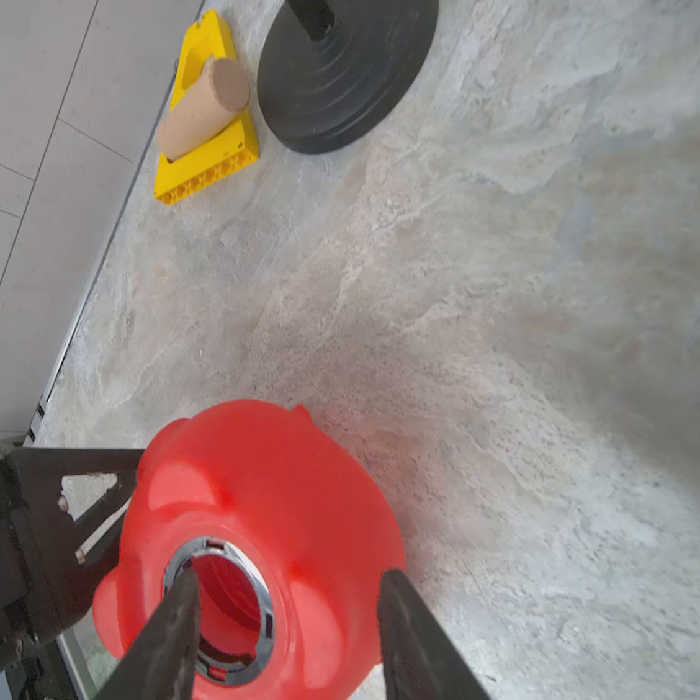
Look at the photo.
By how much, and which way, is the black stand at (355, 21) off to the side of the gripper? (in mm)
36 mm right

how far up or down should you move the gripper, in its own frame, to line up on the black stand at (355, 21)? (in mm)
139 mm up

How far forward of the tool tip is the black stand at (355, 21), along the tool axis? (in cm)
23.4 cm

